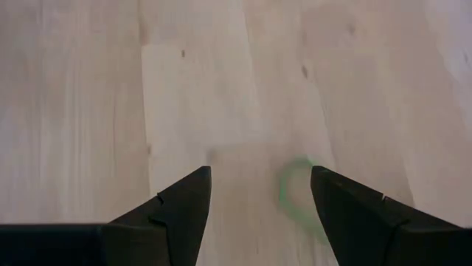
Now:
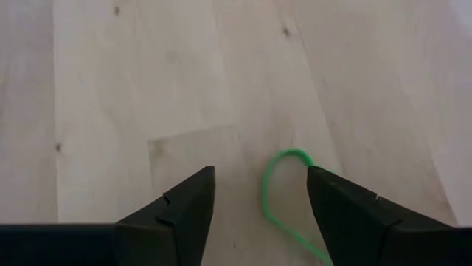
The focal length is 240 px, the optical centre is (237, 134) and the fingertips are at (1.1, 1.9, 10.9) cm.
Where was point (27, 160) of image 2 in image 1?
[130, 158]
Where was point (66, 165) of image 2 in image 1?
[155, 164]
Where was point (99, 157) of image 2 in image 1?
[174, 158]
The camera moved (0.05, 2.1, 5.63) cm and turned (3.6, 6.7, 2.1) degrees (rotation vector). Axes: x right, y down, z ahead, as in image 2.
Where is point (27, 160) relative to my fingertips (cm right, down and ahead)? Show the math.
Match in image 1: (130, 158)
Lens distortion: small
Corrected for the turn = (130, 158) rotated by (-3.6, -6.7, -2.1) degrees = (94, 180)
Parallax in x = 94 - 27 = 67 px
Pixels from centre = 94 - 237 = -143 px
Depth = (focal length * move right - pixels from centre * move ahead) / parallax = (240 * 0.05 - (-143) * 5.63) / 67 = (12 - (-805.09)) / 67 = 817.09 / 67 = 12.2 cm
Right of the camera = (x - centre x) * depth / focal length = (27 - 237) * 12.2 / 240 = -10.7 cm
Down from the camera = (y - centre y) * depth / focal length = (160 - 134) * 12.2 / 240 = 1.3 cm
From the fingertips = (right, down, depth) - fingertips = (-10.7, 1.3, 12.2) - (1.1, 1.9, 10.9) = (-11.8, -0.6, 1.3) cm
Between the fingers? no
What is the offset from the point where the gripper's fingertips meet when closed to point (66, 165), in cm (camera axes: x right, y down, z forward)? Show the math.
Match in image 1: (155, 164)
Lens distortion: small
Corrected for the turn = (155, 164) rotated by (-3.6, -6.7, -2.1) degrees = (123, 185)
Parallax in x = 123 - 66 = 57 px
Pixels from centre = 123 - 237 = -114 px
Depth = (focal length * move right - pixels from centre * move ahead) / parallax = (240 * 0.05 - (-114) * 5.63) / 57 = (12 - (-641.82)) / 57 = 653.82 / 57 = 11.5 cm
Right of the camera = (x - centre x) * depth / focal length = (66 - 237) * 11.5 / 240 = -8.2 cm
Down from the camera = (y - centre y) * depth / focal length = (165 - 134) * 11.5 / 240 = 1.5 cm
From the fingertips = (right, down, depth) - fingertips = (-8.2, 1.5, 11.5) - (1.1, 1.9, 10.9) = (-9.3, -0.4, 0.6) cm
Between the fingers? no
